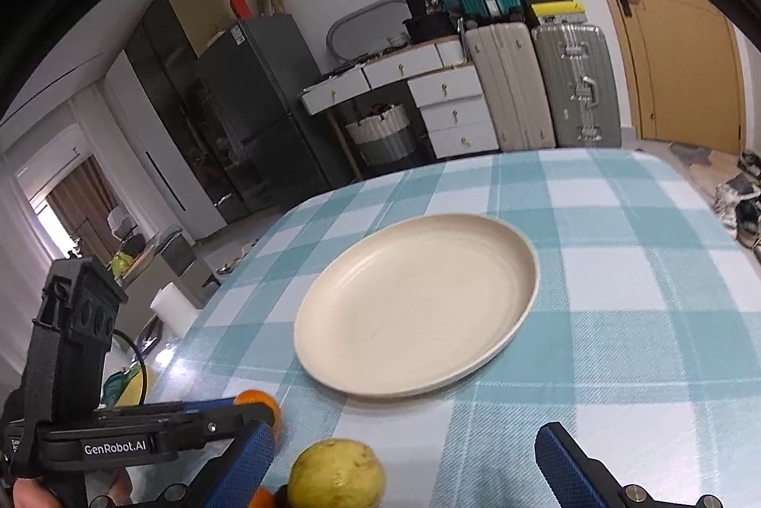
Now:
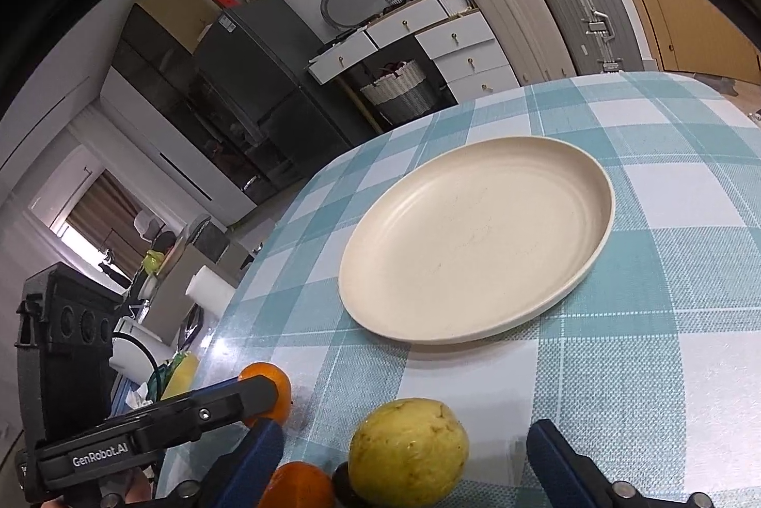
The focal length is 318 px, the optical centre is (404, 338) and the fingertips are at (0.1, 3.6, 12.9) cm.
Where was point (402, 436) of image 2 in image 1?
[331, 467]
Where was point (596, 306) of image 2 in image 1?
[507, 376]
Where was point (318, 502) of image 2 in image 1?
out of view
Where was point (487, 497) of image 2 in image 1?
out of view
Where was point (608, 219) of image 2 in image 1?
[529, 300]
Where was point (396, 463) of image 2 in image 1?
[325, 487]
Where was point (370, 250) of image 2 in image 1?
[325, 303]
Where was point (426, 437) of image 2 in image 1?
[349, 469]
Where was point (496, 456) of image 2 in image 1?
[409, 491]
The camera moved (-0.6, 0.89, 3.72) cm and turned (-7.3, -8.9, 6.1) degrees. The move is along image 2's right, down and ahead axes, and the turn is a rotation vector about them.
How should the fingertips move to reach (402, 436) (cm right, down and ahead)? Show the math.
Match in image 1: (331, 467)
Lens distortion: too large to triangulate
Depth by eye ≈ 11.8 cm
Right of the camera ≈ -0.1 cm
Down from the camera ≈ 3.8 cm
Offset = (right, down, depth) − fingertips = (-0.1, 3.8, 11.8) − (0.1, 3.6, 12.9) = (-0.2, 0.2, -1.1) cm
Between the fingers? yes
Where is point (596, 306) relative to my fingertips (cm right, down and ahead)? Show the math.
Match in image 1: (507, 376)
Lens distortion: too large to triangulate
Depth by eye ≈ 14.6 cm
Right of the camera ≈ 10.2 cm
Down from the camera ≈ -1.7 cm
Offset = (right, down, depth) − fingertips = (10.2, -1.7, 14.6) − (0.1, 3.6, 12.9) = (10.1, -5.3, 1.7) cm
Between the fingers? no
